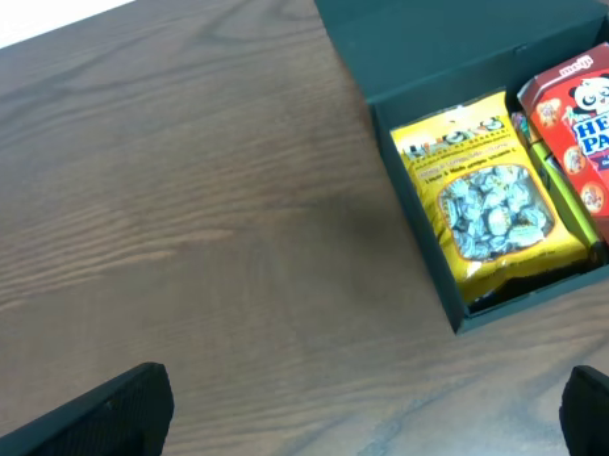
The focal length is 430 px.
<question>On which side, left or right, of the fingers is the yellow packet at pixel column 507, row 241?</question>
<answer>right</answer>
<question>How far forward of the tool tip is the yellow packet at pixel column 507, row 241, along the tool axis, in m?</question>
<answer>0.223</answer>
